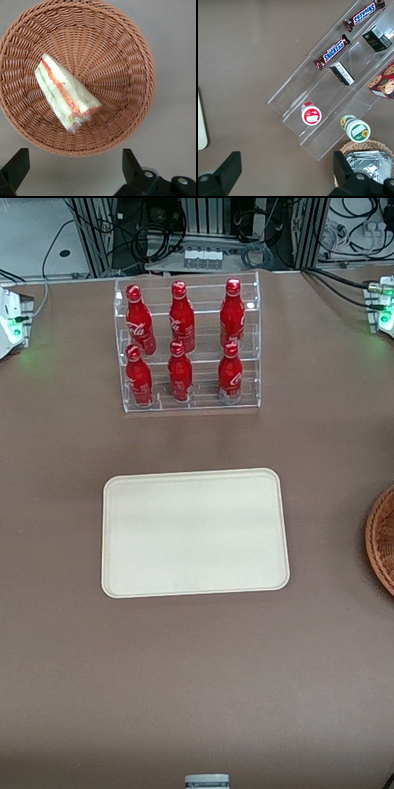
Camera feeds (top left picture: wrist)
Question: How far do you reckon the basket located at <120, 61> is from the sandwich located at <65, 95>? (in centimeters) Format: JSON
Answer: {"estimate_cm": 14.0}

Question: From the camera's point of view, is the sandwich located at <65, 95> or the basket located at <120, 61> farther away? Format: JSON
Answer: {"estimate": "basket"}

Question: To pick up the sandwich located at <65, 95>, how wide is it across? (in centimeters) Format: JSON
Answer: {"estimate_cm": 6.0}

